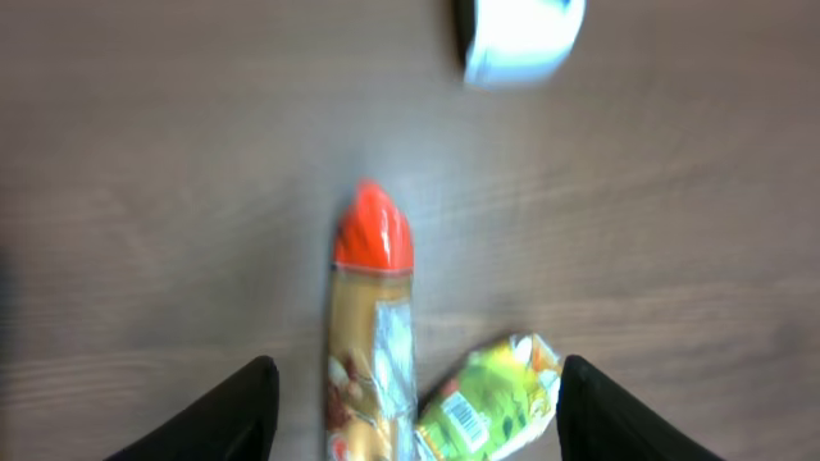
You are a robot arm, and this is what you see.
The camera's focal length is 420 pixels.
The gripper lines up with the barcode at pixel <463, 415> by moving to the right.
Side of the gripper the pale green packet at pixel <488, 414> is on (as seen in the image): right
